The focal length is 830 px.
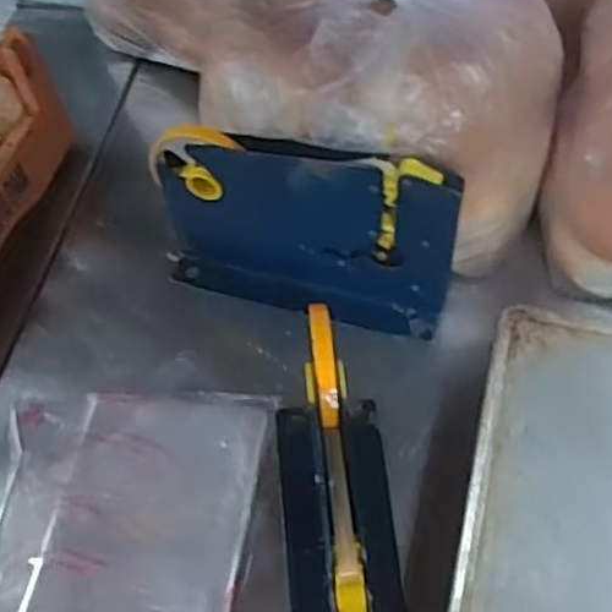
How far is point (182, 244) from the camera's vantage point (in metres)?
0.665

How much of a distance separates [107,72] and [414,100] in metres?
0.433

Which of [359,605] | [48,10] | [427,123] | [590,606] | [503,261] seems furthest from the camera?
[48,10]

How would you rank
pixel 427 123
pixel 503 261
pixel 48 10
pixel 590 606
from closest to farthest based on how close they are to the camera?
pixel 590 606 → pixel 427 123 → pixel 503 261 → pixel 48 10

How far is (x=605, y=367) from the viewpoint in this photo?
1.859 ft

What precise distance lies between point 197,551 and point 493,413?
0.217m

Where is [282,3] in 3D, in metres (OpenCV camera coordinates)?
(-0.015, -0.200, 0.565)

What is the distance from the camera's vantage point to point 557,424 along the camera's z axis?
1.787 feet

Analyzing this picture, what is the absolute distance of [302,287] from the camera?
64.8 centimetres

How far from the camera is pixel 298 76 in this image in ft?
1.721

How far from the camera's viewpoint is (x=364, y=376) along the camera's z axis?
0.613m

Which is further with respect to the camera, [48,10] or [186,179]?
[48,10]

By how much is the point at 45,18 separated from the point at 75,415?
17.86 inches

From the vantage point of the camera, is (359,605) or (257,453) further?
(257,453)

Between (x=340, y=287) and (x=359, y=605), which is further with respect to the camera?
(x=340, y=287)

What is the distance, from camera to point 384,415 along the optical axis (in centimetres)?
59.6

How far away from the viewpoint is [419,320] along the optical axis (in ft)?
2.101

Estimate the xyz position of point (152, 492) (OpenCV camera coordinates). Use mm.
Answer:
(-104, 127, 563)

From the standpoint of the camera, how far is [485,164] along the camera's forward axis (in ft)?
1.850

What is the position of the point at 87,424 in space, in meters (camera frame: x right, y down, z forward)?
(-0.156, 0.085, 0.596)

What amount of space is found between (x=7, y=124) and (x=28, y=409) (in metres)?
0.232

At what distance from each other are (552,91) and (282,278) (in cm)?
24.2

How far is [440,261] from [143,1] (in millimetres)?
367
